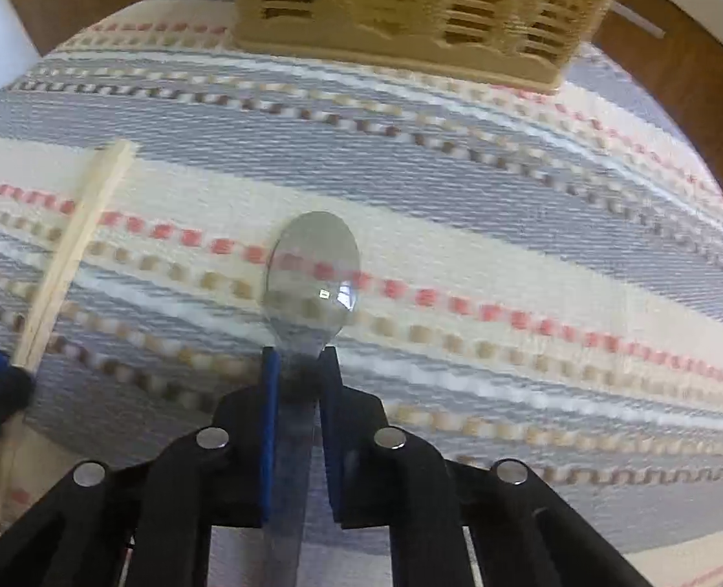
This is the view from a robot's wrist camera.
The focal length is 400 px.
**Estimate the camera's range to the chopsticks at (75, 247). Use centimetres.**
12.7 centimetres.

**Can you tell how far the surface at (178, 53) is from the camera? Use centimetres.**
16.1 centimetres.

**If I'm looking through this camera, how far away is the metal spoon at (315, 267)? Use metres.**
0.137 metres.

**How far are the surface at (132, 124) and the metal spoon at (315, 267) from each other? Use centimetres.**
10.9 centimetres.

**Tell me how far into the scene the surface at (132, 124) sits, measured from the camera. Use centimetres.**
14.6 centimetres.

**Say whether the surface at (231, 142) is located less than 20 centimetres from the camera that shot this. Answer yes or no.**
Yes.

